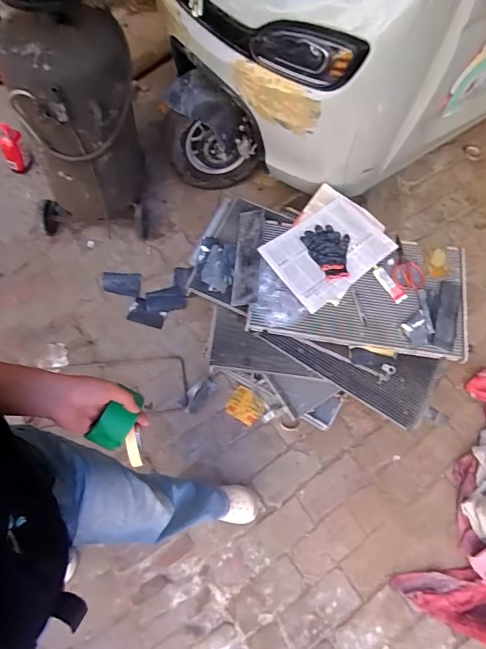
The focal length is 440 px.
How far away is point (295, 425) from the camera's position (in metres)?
1.532

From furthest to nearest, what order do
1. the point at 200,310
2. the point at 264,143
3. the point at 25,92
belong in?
the point at 200,310, the point at 264,143, the point at 25,92

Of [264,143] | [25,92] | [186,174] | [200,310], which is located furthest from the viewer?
[186,174]

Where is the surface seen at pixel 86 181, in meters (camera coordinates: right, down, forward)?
(-0.554, -0.503, 1.552)

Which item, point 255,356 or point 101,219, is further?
point 101,219

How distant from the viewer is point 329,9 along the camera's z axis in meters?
1.184

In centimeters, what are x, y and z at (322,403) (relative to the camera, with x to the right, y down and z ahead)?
(25.3, 25.5, 140.6)

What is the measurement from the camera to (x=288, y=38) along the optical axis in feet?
3.929

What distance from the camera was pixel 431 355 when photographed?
1377 mm

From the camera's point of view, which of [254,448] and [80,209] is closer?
[254,448]

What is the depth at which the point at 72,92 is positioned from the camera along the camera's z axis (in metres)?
1.308

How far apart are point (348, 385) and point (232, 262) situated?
54.1cm

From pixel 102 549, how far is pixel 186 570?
10.43 inches

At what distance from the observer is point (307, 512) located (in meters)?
1.413

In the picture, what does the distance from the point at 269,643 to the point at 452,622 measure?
553mm

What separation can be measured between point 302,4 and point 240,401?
3.897 feet

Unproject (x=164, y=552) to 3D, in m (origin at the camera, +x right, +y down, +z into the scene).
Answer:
(-0.241, 0.704, 1.336)

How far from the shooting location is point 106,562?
4.281 ft

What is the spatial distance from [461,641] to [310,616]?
45.1cm

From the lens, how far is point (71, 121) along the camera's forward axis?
4.414 ft

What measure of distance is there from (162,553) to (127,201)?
1.236 meters

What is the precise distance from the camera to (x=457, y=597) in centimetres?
132.2

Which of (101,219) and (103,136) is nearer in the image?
(103,136)
